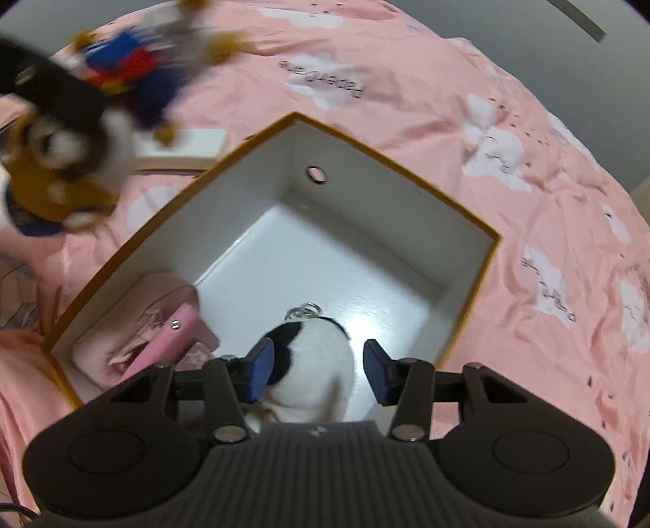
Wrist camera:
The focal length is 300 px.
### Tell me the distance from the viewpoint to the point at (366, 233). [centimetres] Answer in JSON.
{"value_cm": 32.2}

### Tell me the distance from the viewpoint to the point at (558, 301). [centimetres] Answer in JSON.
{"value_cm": 37.1}

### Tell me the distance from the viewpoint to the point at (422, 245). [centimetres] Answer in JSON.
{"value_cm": 28.0}

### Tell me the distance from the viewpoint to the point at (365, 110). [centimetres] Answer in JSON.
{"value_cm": 41.8}

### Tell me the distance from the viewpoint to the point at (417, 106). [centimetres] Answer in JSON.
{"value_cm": 39.8}

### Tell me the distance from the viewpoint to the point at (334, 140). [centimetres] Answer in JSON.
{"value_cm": 25.2}

